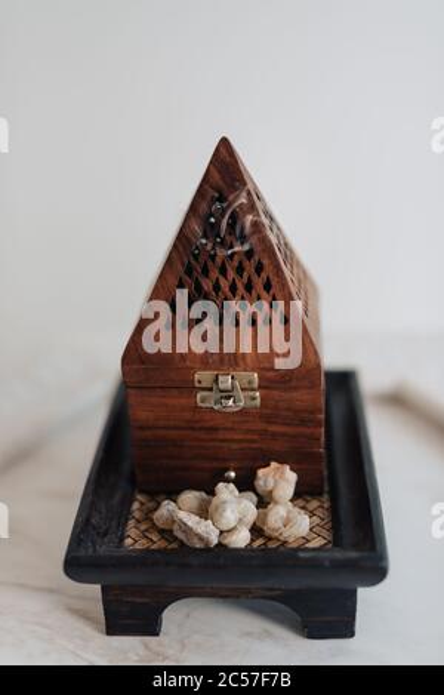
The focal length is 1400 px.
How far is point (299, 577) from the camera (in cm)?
52.2
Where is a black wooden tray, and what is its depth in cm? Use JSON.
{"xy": [234, 568], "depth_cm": 52.2}
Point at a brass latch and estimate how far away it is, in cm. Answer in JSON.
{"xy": [227, 390], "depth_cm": 55.6}
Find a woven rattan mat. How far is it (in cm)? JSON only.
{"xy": [169, 541], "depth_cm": 55.5}
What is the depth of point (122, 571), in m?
0.526
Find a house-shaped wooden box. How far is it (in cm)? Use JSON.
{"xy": [231, 384], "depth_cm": 55.4}
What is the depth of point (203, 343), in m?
0.550
